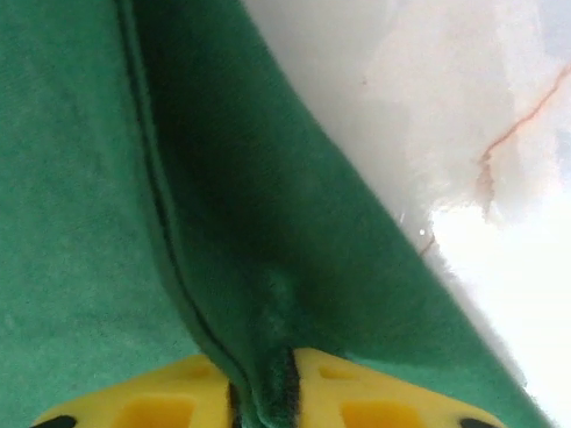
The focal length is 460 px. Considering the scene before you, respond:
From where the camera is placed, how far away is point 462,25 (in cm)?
7.3

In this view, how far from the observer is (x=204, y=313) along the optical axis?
0.08m

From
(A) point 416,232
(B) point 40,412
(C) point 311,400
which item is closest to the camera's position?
(C) point 311,400

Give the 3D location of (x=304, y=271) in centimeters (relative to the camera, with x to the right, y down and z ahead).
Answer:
(0.4, 1.1, 9.1)

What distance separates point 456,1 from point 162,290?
7.5 cm

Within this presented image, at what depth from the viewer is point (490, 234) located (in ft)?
0.29

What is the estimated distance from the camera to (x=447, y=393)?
0.11m

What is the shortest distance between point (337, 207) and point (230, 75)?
0.101 feet

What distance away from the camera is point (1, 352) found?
10.2 centimetres

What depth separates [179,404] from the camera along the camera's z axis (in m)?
0.07

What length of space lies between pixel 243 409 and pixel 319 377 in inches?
0.65

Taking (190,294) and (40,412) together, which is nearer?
(190,294)

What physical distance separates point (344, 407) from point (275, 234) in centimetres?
3.3

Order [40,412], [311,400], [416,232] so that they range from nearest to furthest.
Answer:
[311,400], [416,232], [40,412]

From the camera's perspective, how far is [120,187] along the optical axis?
8.3cm

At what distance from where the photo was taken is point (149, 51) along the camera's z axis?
0.07 meters

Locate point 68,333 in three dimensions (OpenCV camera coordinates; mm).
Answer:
(-49, 27, 99)

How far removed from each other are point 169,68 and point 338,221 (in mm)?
41

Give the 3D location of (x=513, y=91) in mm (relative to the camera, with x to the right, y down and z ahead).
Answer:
(38, -21, 78)

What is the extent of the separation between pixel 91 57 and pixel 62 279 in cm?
4.7

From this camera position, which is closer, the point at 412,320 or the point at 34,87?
the point at 34,87

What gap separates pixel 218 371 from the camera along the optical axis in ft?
0.26
